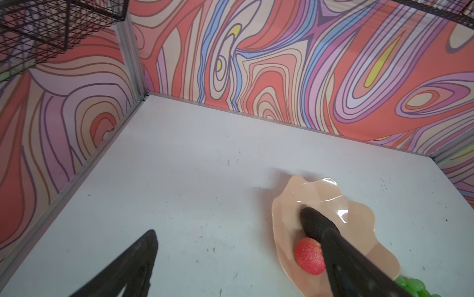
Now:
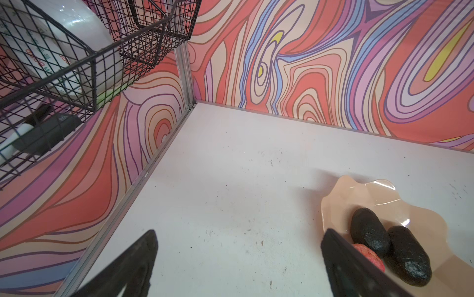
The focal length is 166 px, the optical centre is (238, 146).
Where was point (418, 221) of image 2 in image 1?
[354, 215]
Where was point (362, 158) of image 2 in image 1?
[313, 156]
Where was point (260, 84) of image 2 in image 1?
[219, 78]
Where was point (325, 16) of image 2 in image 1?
[281, 15]
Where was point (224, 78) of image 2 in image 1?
[180, 70]
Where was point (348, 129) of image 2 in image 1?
[303, 127]
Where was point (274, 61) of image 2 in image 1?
[233, 55]
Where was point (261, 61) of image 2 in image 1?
[219, 55]
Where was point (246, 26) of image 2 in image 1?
[201, 13]
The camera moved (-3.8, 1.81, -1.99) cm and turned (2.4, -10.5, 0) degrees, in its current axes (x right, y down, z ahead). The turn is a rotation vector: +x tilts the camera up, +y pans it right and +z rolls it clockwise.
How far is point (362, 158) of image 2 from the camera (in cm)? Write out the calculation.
In image 1: (313, 156)
Lens distortion: small
With the camera's turn undone = (313, 156) rotated by (-2.4, 10.5, 0) degrees = (354, 165)
Disparity in x = 354 − 362 = -8 px, too small to triangulate
Depth by eye ≈ 51.0 cm
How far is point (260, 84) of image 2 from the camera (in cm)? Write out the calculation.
In image 1: (219, 78)
Lens distortion: small, but non-square pixels can throw off triangulation
Depth by eye ≈ 59.6 cm
